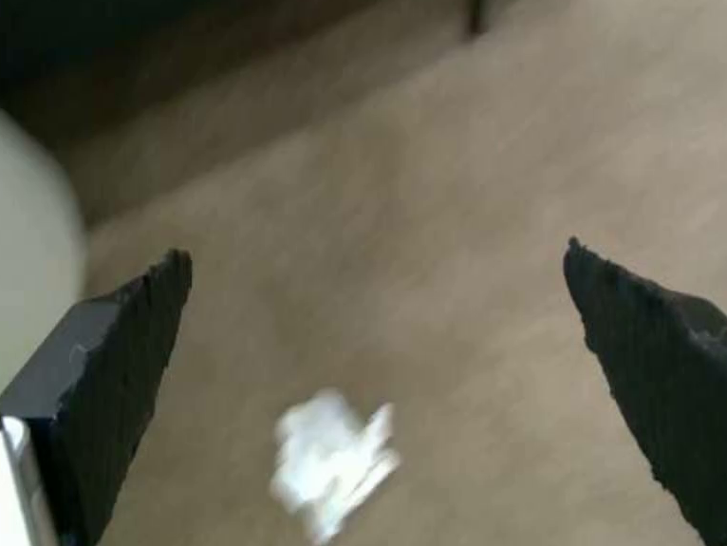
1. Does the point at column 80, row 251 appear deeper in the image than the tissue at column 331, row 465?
yes
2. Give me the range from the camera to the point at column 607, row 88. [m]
The camera is 0.575 meters from the point at column 607, row 88.
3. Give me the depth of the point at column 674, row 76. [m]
0.574 meters, roughly.
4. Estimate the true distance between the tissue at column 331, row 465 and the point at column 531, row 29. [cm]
Estimated: 49.6 centimeters.
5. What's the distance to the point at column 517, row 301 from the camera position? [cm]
Around 48.4 centimeters.
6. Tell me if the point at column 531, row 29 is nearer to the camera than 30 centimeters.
no
